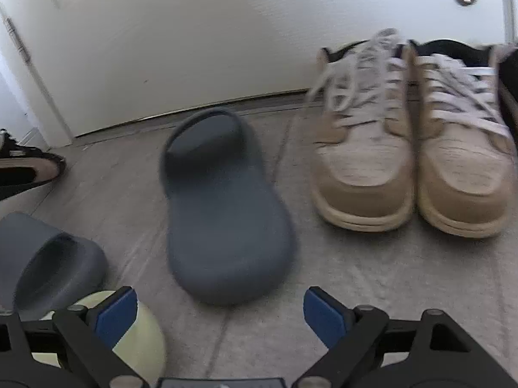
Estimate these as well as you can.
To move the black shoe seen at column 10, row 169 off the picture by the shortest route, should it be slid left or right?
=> left
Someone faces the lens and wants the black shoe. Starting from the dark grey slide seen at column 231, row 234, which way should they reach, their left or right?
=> right
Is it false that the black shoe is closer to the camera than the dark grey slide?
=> yes
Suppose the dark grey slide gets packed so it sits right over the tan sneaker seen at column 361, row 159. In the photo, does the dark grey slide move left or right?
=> right
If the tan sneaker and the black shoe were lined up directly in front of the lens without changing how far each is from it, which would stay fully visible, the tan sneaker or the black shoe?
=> the tan sneaker
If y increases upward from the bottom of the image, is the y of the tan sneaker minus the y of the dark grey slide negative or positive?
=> positive
